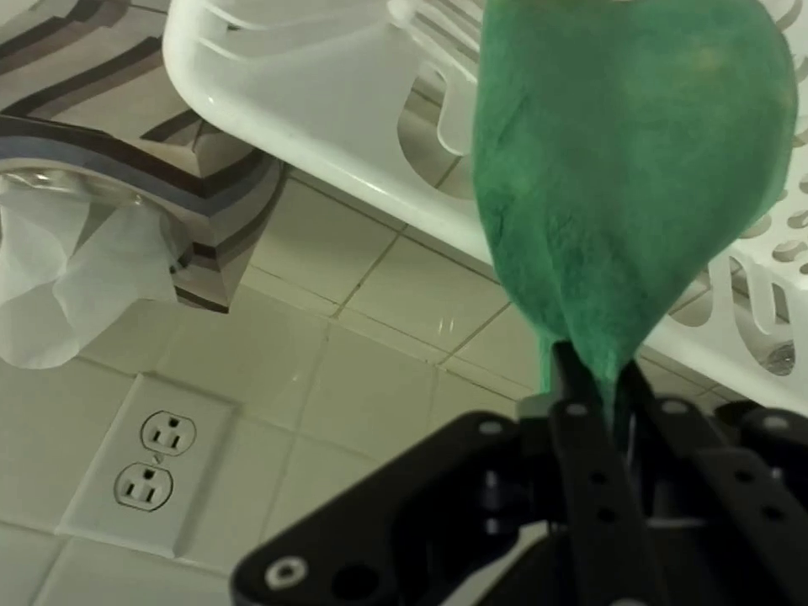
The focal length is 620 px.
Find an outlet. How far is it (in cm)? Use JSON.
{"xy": [167, 432], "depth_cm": 42.4}
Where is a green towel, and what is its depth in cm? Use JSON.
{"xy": [638, 99], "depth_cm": 14.5}
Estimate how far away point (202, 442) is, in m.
0.433
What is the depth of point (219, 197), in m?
0.288
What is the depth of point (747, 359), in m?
0.373
